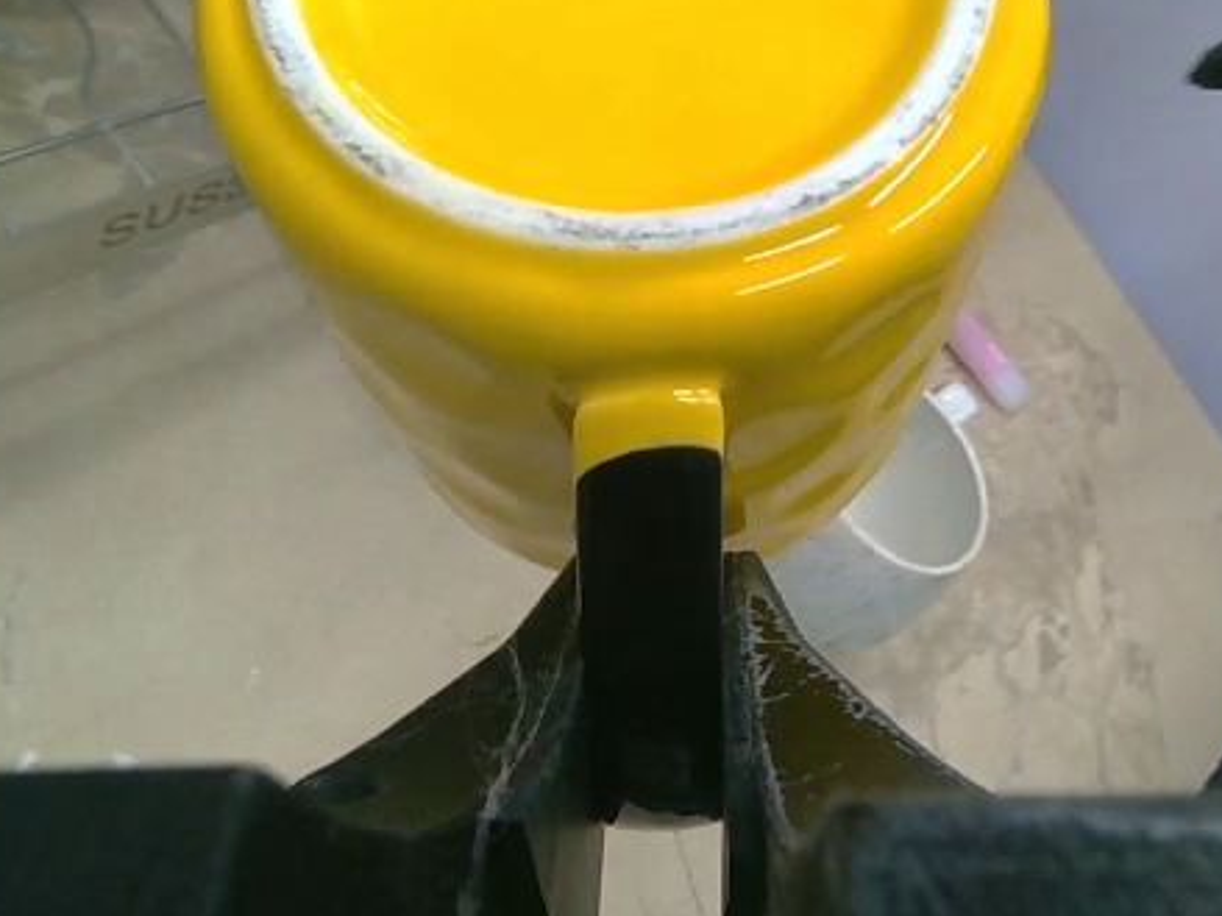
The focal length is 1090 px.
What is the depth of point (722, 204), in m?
0.09
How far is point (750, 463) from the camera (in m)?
0.11
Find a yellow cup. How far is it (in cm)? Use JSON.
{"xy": [622, 34], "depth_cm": 9.8}
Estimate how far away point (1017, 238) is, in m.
0.67
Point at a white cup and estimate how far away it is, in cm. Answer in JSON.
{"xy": [864, 577], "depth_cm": 34.1}
